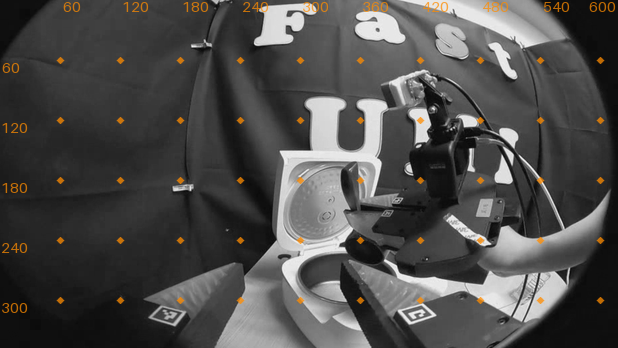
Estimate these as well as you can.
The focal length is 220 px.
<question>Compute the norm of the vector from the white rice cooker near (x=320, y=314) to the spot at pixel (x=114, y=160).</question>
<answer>about 0.737 m</answer>
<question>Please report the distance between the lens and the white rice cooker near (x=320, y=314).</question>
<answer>about 0.284 m</answer>
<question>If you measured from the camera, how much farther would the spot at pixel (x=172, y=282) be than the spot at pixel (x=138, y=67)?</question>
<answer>about 0.210 m</answer>
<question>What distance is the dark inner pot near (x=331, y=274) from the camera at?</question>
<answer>about 0.468 m</answer>
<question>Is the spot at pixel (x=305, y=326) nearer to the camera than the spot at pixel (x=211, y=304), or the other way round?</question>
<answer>the spot at pixel (x=211, y=304)</answer>
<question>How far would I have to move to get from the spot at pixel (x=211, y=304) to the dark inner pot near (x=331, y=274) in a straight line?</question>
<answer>about 0.449 m</answer>
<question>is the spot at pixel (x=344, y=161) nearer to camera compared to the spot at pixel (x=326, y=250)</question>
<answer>yes</answer>
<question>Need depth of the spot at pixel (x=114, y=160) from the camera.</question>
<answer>about 0.472 m</answer>
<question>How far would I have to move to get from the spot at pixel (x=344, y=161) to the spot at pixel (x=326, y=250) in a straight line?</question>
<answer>about 0.249 m</answer>
